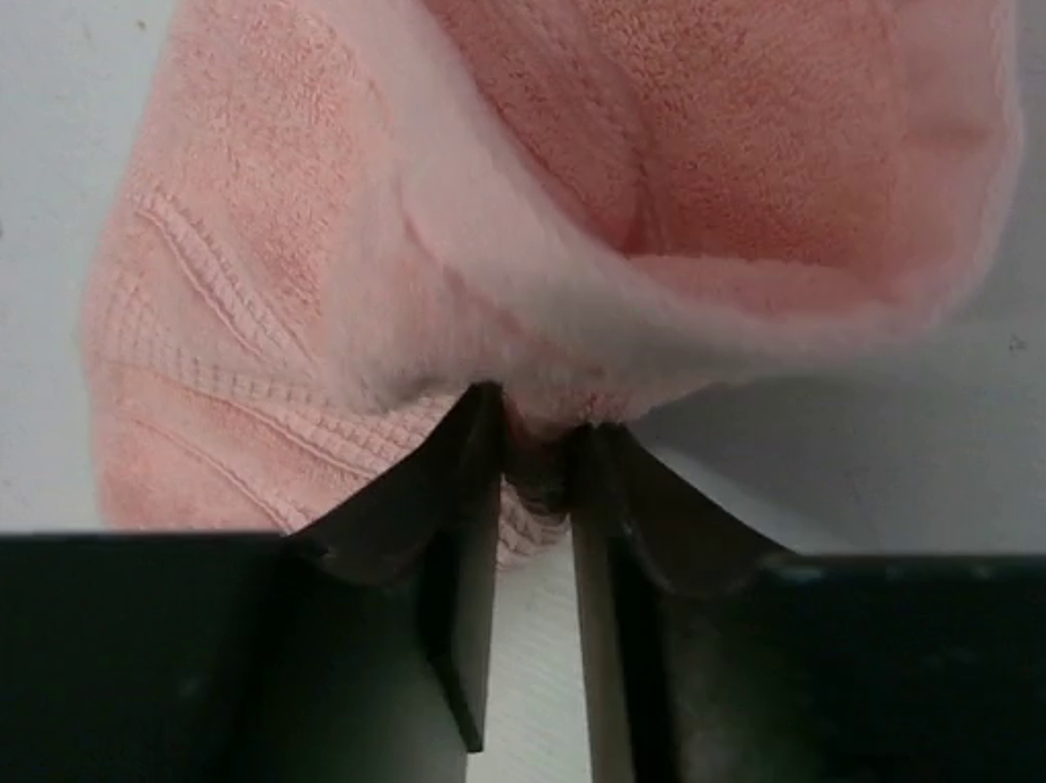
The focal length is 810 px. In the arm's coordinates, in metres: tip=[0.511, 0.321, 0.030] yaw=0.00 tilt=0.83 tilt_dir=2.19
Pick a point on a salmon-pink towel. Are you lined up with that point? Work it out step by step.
Salmon-pink towel: at (604, 107)
Going straight down, the gripper lands at: (562, 385)
Error right in the image ≈ 0.011 m
Error up in the image ≈ 0.053 m
Image right, in the arm's axes = (cos(yaw), sin(yaw)) = (cos(0.00), sin(0.00)) = (1.000, 0.000)
Image up, in the arm's axes = (-sin(yaw), cos(yaw)) = (0.000, 1.000)
Move = error right · image right + error up · image up = 0.011 · (1.000, 0.000) + 0.053 · (0.000, 1.000) = (0.011, 0.053) m
Goal = tip + move = (0.511, 0.321) + (0.011, 0.053) = (0.522, 0.374) m
Distance to move = √(0.011² + 0.053²) = 0.054 m
Lined up (within 0.02 m)? 0.054 ≥ 0.02, so no
